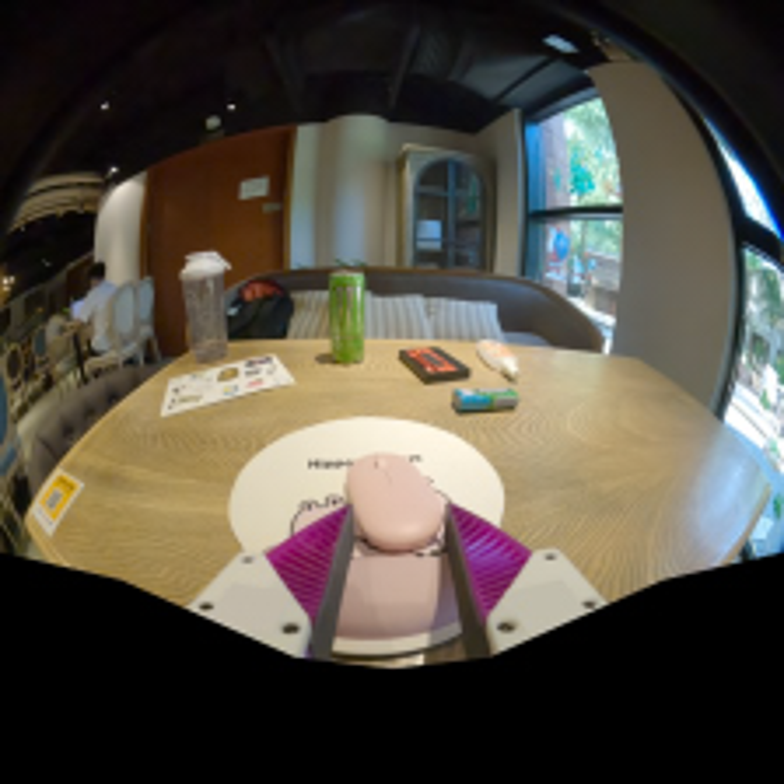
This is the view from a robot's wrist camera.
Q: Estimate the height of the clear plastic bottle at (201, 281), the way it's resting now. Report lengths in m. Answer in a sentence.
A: It's 0.202 m tall.
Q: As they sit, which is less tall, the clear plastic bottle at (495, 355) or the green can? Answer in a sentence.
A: It's the clear plastic bottle.
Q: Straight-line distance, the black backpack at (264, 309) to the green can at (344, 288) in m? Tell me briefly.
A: 1.076 m
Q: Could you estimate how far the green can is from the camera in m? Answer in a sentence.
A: Its depth is about 0.458 m.
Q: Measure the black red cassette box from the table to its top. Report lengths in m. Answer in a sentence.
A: It's 0.017 m tall.
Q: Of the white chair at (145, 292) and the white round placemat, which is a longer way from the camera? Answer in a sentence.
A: The white chair is further.
